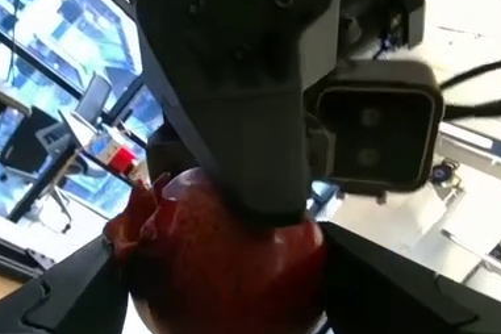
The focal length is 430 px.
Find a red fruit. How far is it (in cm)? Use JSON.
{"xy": [222, 274], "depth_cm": 8.4}
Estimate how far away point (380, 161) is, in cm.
18.2
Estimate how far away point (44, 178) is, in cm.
265.7
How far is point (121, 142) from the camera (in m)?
2.353
